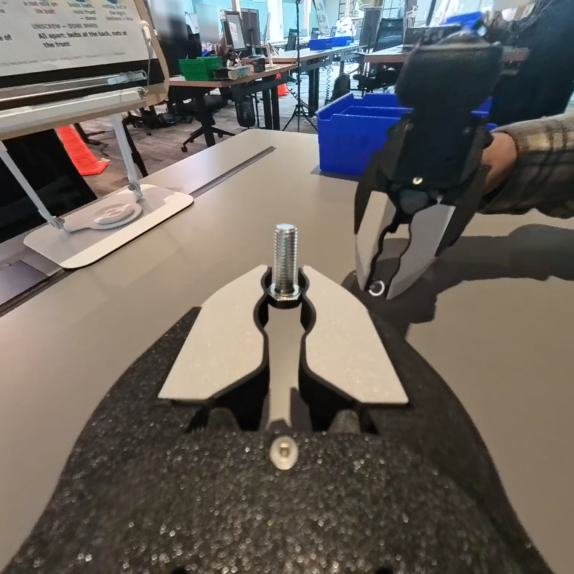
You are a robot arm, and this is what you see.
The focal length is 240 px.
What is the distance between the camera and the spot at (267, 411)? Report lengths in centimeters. 18.9 centimeters
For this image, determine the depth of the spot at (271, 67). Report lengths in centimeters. 243.7 centimeters
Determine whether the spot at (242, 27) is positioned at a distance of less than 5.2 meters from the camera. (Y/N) Y
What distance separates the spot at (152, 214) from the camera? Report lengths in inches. 16.1 inches
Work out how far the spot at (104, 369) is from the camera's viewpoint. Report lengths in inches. 8.6 inches
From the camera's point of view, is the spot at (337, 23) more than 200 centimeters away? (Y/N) Y
